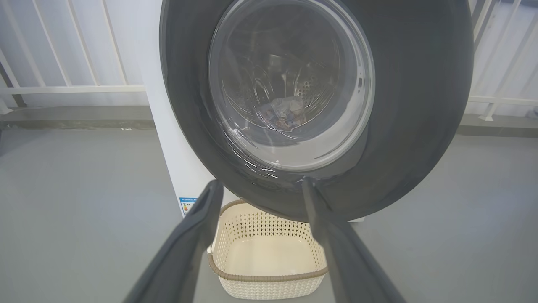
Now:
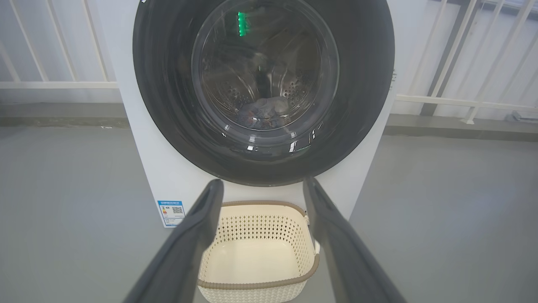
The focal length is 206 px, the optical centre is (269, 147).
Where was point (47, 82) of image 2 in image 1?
[70, 87]
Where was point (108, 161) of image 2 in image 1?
[129, 161]
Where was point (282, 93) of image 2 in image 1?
[296, 93]
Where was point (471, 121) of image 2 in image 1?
[490, 118]
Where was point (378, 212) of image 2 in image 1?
[394, 211]
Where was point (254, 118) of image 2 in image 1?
[271, 118]
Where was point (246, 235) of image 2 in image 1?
[263, 232]
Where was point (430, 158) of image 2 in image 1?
[447, 155]
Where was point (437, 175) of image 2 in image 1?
[455, 173]
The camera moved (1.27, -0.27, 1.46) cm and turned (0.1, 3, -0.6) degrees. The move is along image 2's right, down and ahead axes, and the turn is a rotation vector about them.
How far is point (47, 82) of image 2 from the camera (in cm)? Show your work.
In image 1: (70, 87)
Lens distortion: too large to triangulate
Depth by eye ≈ 102.2 cm
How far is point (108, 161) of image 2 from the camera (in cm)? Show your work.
In image 1: (129, 161)
Lens distortion: small
Corrected for the turn = (129, 161) rotated by (-0.1, -3, 0.6) degrees = (112, 160)
Parallax in x = 112 − 108 = 4 px, too small to triangulate
Depth by eye ≈ 86.6 cm
